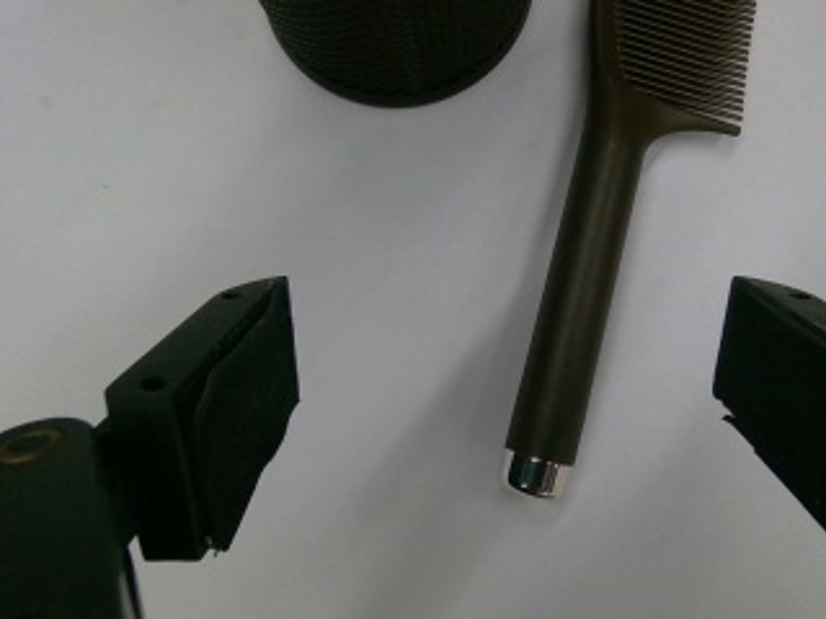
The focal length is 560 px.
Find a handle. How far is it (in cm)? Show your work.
Pixel: (561, 362)
Endpoints: (530, 490), (621, 125)
Size in pixels = √((621 − 530)² + (490 − 125)²) = 376 px
Actual size ≈ 10.2 cm
Distance from the camera = focal length × actual size / size in pixels = 560 × 10.2 / 376 = 15.2 cm
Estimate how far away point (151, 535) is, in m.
0.069
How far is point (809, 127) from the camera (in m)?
0.170
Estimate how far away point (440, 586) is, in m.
0.159
